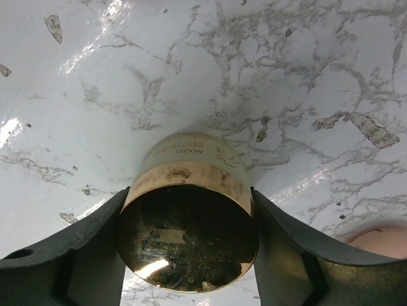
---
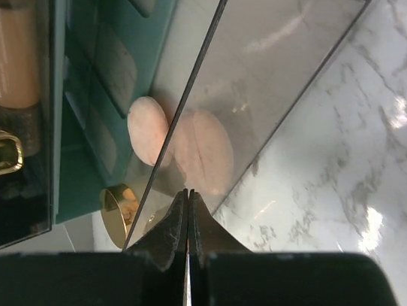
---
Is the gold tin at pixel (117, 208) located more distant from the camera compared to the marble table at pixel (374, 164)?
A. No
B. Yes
B.
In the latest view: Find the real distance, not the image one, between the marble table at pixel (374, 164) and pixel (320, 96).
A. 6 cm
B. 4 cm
B.
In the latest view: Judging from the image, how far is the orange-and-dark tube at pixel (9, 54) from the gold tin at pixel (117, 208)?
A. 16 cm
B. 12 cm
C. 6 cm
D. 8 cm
A.
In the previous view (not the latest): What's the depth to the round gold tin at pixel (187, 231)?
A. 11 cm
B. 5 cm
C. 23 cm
A.
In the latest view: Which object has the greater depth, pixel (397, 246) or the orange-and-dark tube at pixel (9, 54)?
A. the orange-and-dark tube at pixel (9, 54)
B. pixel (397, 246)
A.
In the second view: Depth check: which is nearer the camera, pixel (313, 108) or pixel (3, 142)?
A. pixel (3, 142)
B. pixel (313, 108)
B.
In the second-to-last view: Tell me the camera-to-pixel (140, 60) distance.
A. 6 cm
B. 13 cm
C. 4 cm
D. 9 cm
B.
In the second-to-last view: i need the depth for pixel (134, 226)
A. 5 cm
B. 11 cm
B.
